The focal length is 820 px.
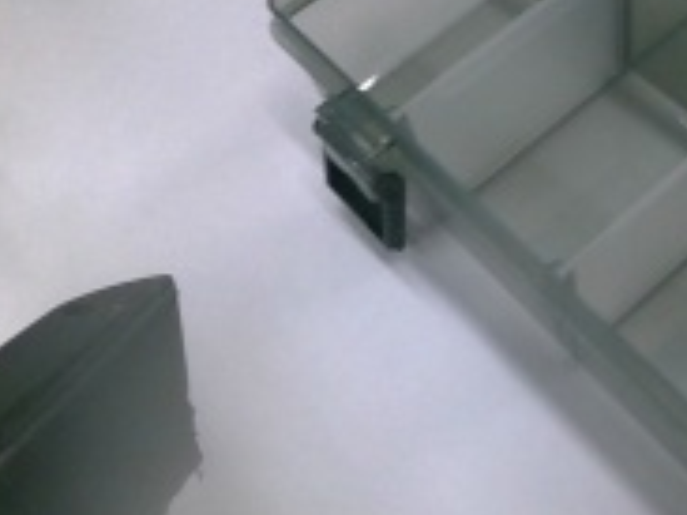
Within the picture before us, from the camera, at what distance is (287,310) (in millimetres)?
201

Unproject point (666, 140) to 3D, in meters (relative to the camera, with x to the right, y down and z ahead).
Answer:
(0.078, -0.029, 0.188)

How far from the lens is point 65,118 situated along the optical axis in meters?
0.254

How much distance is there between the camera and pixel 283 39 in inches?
7.47

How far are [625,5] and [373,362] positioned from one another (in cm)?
10.0

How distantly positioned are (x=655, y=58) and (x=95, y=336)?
15.4 cm

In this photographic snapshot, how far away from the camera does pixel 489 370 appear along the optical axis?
178mm

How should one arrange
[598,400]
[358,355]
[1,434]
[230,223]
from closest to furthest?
1. [1,434]
2. [598,400]
3. [358,355]
4. [230,223]

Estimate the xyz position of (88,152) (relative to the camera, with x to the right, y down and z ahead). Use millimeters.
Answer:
(-69, -29, 245)

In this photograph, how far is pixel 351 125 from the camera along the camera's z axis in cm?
17.6

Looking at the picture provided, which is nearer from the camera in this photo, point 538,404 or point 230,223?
point 538,404

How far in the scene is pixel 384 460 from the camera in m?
0.177

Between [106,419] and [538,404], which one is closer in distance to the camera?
[106,419]

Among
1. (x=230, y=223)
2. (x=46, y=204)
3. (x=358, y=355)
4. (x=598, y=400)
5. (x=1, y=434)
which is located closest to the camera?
(x=1, y=434)

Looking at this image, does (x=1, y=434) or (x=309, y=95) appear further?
(x=309, y=95)

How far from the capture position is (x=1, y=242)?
0.787 ft

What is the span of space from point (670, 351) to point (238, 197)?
11.7 cm

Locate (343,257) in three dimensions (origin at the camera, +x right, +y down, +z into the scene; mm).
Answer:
(1, 0, 203)

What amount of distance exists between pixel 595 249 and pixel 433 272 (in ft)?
0.197

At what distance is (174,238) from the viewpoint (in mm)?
222

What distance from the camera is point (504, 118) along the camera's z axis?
184mm

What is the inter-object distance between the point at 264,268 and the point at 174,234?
0.029 metres

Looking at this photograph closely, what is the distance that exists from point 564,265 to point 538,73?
6.1cm
